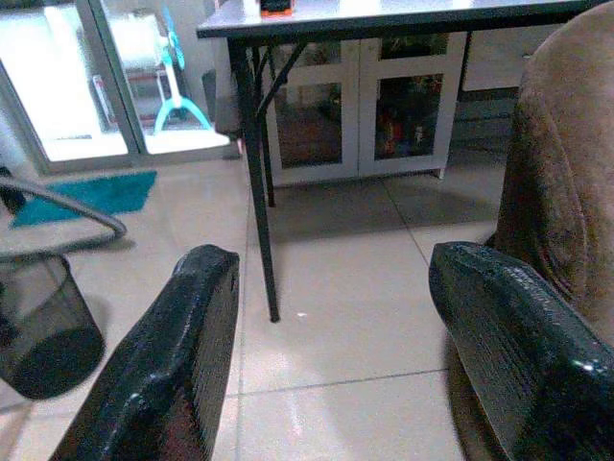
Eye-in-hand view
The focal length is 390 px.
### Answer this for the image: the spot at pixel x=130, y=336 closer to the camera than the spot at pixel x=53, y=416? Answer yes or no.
Yes.

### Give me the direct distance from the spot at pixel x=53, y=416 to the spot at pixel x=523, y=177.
98.7 centimetres.

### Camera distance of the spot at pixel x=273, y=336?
97.1 centimetres.

